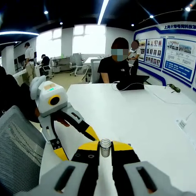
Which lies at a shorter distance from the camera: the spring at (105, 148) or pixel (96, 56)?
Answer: The spring at (105, 148).
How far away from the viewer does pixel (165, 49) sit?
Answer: 1683mm.
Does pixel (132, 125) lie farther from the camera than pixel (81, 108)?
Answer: No.
